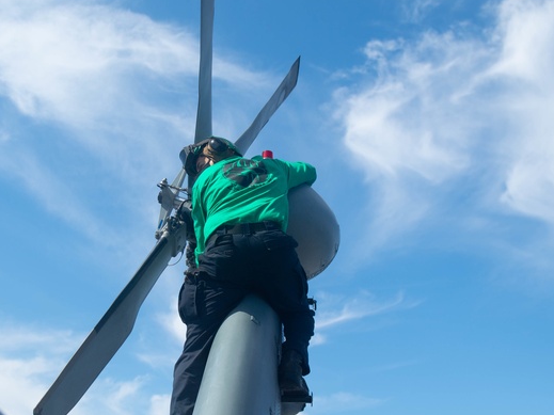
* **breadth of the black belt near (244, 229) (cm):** 5
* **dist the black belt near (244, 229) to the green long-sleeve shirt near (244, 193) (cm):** 21
